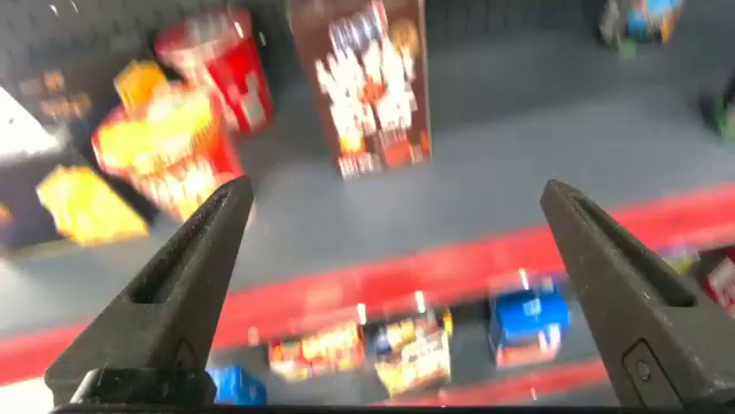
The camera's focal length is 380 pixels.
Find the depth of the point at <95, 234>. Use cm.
Its depth is about 34.0 cm.
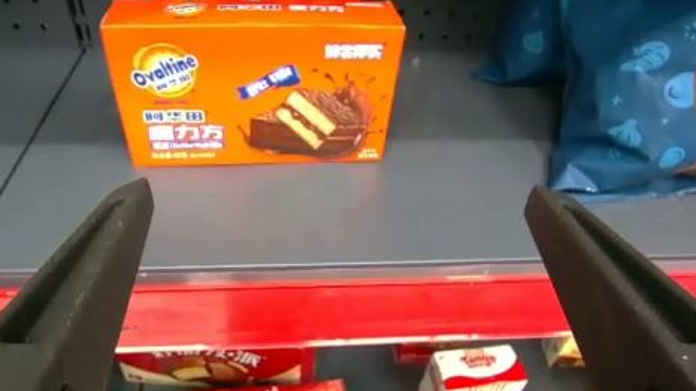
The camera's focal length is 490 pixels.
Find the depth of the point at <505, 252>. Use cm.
Its depth is about 29.3 cm.
